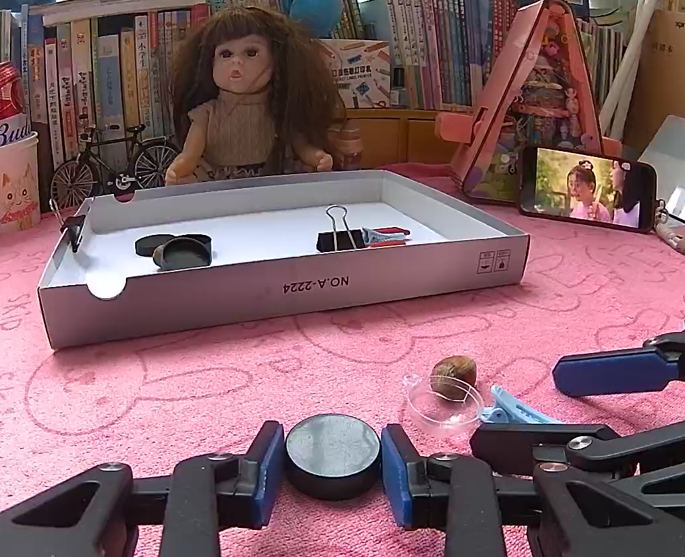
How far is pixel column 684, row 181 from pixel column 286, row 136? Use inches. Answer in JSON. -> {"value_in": 21.7}
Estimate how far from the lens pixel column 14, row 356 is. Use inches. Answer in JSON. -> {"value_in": 8.6}
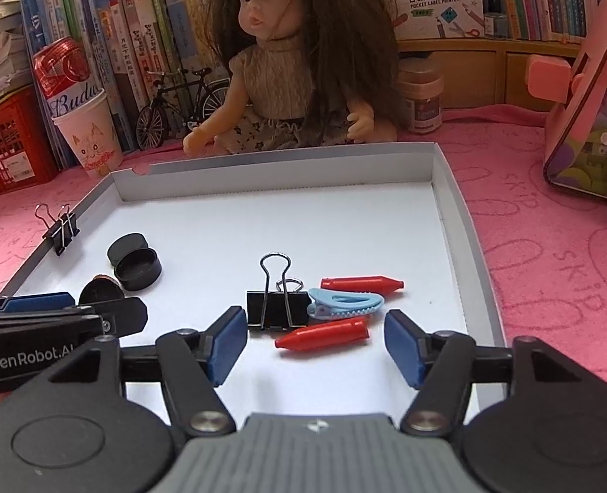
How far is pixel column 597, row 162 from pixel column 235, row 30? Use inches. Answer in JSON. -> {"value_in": 13.5}
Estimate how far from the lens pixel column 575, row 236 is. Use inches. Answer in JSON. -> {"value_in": 8.1}
